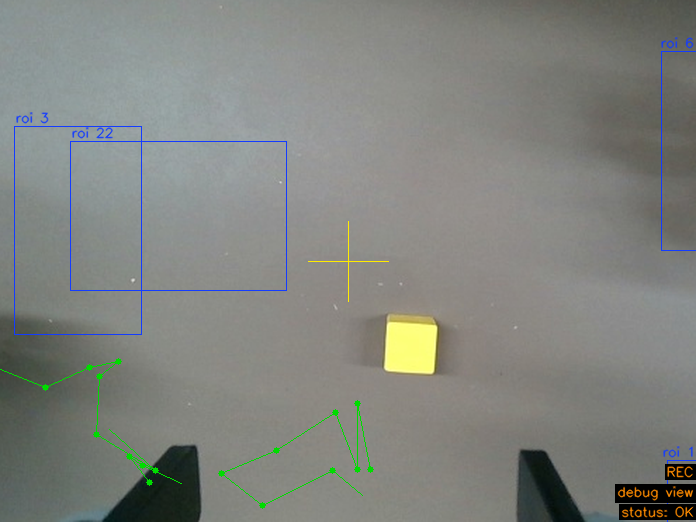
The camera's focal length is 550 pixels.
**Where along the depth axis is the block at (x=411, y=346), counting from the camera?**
0.535 metres

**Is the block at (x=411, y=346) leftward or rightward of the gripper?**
right

